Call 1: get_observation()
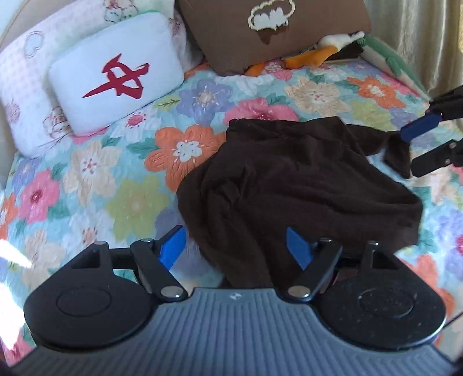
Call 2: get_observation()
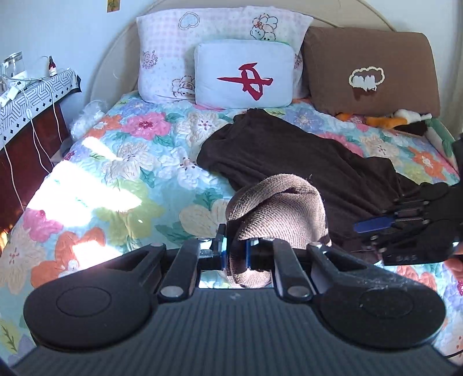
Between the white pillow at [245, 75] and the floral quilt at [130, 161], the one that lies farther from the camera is the white pillow.
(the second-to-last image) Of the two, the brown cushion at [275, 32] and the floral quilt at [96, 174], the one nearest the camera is the floral quilt.
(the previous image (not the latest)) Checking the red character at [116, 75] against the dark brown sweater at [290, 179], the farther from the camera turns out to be the red character.
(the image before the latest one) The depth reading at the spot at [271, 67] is 560 mm.
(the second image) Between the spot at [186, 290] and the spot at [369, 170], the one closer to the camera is the spot at [186, 290].
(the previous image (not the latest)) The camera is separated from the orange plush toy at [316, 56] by 502 mm.
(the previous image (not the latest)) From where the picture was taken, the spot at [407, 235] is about 255 mm away.
